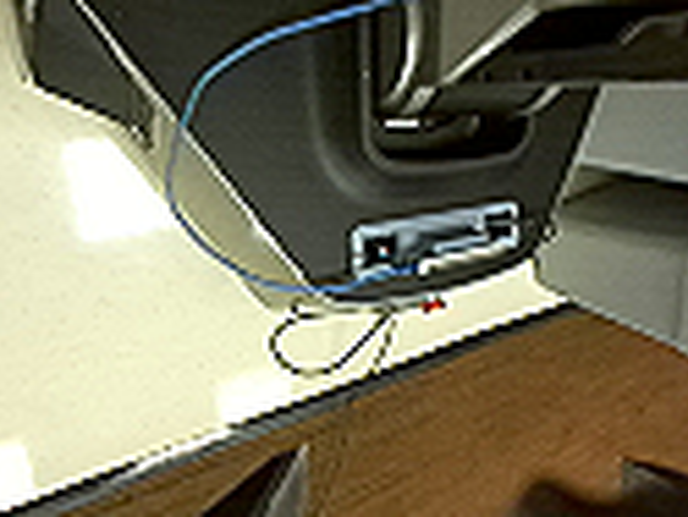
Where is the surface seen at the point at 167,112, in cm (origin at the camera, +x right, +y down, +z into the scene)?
(-13.2, -11.0, 38.7)

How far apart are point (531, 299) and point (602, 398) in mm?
517

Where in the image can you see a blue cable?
[189, 123]

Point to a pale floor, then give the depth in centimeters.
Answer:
(41, 305), 70.7 centimeters

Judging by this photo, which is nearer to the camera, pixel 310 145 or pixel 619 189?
pixel 310 145

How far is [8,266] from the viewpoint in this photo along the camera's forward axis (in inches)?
26.75

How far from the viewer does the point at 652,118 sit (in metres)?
0.822

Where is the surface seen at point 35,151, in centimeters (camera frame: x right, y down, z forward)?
(-38.3, -13.4, 65.2)

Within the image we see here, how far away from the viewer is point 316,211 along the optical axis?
1.467 ft

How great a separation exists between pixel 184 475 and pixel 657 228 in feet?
3.134

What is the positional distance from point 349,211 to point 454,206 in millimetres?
130

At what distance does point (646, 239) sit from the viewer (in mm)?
899

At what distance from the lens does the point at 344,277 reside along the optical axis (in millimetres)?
472

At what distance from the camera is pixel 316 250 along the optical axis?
1.488 feet

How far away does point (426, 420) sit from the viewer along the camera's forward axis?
1094mm

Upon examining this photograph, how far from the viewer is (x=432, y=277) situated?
1.694ft

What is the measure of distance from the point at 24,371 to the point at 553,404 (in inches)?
47.10

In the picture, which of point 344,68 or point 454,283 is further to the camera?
point 454,283

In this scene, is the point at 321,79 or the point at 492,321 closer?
the point at 321,79
